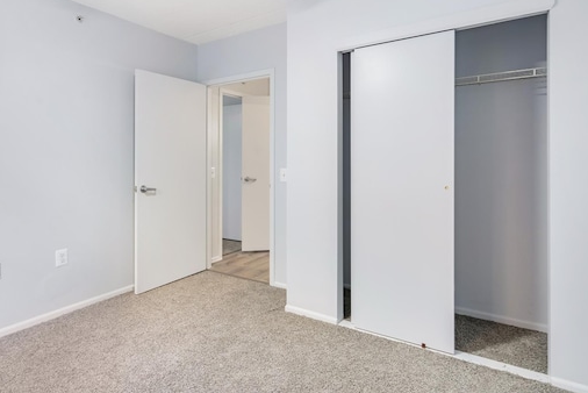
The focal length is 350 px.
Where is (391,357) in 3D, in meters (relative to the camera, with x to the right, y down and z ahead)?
(0.56, 0.94, 2.18)

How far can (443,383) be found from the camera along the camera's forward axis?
1953 mm

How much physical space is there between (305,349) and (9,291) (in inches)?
80.1

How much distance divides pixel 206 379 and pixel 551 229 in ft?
6.38

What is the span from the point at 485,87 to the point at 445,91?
0.70 m

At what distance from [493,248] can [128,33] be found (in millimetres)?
3442

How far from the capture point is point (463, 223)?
9.11 feet

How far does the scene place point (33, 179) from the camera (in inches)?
93.4

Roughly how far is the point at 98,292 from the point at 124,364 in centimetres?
112

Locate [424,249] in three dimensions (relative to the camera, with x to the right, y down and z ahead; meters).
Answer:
(0.79, 0.32, 2.24)

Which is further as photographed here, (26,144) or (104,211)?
(104,211)

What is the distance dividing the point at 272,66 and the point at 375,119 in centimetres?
132

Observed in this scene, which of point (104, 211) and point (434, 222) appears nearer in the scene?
point (434, 222)

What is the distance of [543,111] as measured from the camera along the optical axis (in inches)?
95.2

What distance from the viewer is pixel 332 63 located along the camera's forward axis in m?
2.43

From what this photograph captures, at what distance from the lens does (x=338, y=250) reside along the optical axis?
8.35 ft

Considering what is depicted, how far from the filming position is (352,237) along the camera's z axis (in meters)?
2.49

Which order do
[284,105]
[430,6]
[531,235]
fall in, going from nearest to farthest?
1. [430,6]
2. [531,235]
3. [284,105]

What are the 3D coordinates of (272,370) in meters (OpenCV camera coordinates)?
(-0.13, 0.96, 2.01)

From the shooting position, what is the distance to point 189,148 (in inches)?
136

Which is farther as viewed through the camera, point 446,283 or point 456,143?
point 456,143

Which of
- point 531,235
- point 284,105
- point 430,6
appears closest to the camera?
point 430,6

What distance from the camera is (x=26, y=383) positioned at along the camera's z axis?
5.94 feet
